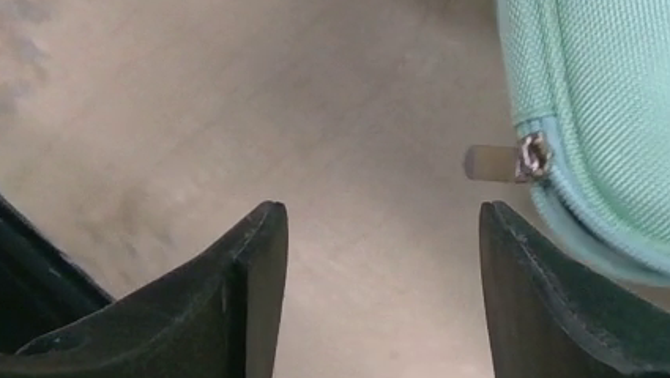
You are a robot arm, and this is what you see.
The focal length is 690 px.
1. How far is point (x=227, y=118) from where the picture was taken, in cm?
30.2 cm
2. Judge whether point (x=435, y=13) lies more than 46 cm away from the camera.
no
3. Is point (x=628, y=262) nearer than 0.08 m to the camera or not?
no
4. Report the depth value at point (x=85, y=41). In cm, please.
32.1 cm
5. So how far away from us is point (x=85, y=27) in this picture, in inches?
12.6 in
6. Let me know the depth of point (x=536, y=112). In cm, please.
17.8 cm
